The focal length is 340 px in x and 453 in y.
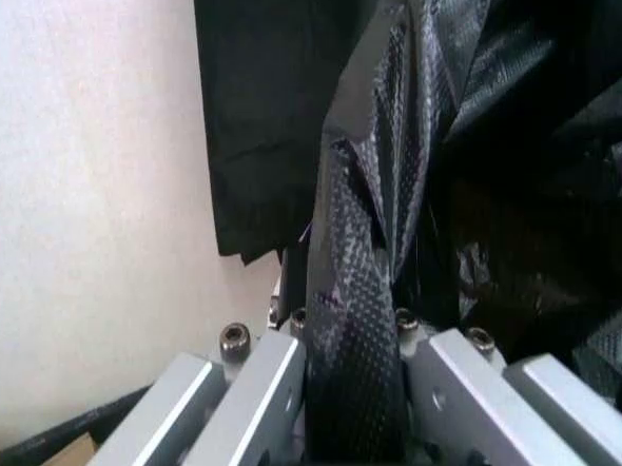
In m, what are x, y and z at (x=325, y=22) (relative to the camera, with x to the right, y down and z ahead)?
(0.011, -0.124, 0.269)

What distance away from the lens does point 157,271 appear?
0.369 metres

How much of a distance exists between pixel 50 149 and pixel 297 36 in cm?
20.6

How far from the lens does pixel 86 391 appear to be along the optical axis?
0.406 m

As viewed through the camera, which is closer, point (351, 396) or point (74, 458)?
point (351, 396)

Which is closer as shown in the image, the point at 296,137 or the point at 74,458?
the point at 296,137

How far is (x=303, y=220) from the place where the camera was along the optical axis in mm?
351

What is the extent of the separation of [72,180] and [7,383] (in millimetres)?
202

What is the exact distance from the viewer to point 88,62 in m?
0.248

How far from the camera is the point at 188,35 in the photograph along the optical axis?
270 mm

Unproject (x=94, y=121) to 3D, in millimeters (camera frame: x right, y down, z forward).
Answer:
(-173, -67, 268)

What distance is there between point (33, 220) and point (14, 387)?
169mm

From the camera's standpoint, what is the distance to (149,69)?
0.880ft

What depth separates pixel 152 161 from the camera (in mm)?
306

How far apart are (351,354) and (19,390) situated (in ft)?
1.432

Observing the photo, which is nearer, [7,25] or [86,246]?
[7,25]

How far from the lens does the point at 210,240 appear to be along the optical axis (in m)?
0.381
